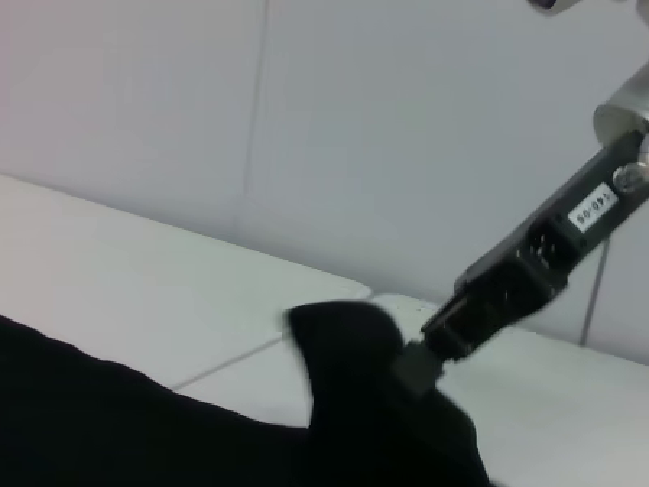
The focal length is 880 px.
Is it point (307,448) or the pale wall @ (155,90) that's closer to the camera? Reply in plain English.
It's point (307,448).
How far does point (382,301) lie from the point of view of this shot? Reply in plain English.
I'd estimate 86.3cm.
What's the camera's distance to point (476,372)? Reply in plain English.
Looks like 71.0cm.
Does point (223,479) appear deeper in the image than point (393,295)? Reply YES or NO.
NO
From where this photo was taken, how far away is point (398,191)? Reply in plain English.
Roughly 89.4cm.
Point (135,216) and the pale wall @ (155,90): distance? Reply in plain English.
Roughly 14.4cm.
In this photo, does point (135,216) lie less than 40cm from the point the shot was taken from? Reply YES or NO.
NO
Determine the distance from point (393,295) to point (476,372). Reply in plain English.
Approximately 19.2cm.
